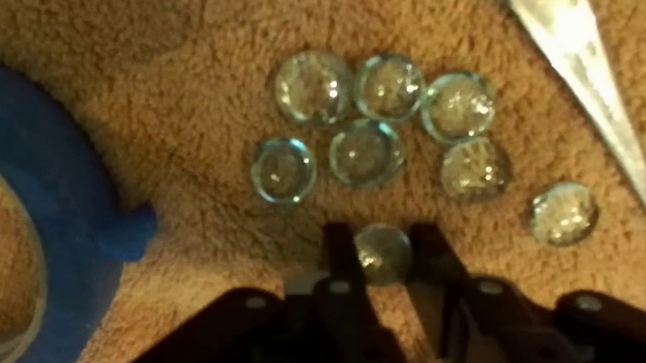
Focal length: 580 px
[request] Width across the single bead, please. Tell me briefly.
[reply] The breadth of the single bead is about 18 mm.
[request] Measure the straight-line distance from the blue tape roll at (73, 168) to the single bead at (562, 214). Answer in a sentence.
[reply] The estimated distance from the single bead to the blue tape roll is 133 mm.
